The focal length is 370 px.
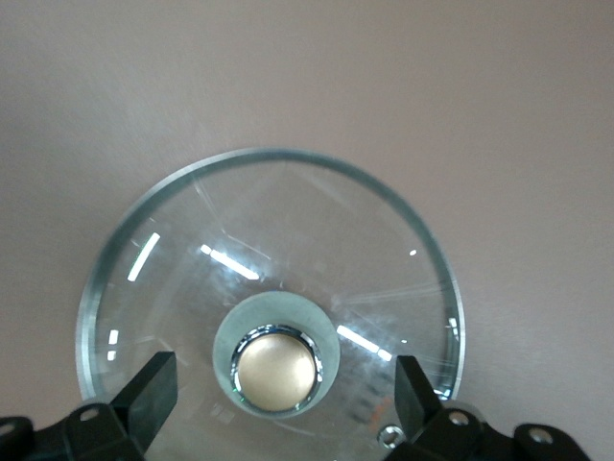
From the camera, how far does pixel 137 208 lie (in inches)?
9.24

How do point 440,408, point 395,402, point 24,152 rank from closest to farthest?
point 440,408 → point 395,402 → point 24,152

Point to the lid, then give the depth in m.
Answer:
(278, 230), 0.241 m

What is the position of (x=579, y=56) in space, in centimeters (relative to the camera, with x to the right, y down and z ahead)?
(18.7, -12.4, 25.6)

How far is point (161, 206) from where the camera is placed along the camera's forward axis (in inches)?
9.29

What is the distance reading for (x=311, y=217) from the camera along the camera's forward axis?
243mm

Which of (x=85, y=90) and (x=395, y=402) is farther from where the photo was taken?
(x=85, y=90)

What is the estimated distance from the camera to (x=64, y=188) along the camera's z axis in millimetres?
232

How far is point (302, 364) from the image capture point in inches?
7.23

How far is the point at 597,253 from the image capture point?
0.257 metres

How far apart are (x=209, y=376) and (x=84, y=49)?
22.2cm

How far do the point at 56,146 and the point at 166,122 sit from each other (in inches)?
2.77

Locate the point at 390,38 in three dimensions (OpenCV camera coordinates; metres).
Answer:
(0.054, -0.131, 0.247)

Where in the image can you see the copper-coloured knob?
[276, 371]

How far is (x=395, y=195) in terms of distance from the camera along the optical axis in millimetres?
245

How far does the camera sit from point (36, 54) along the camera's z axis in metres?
0.231

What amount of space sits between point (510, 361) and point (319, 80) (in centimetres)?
22.9

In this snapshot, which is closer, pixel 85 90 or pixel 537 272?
pixel 85 90

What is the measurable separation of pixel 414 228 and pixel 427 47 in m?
0.122
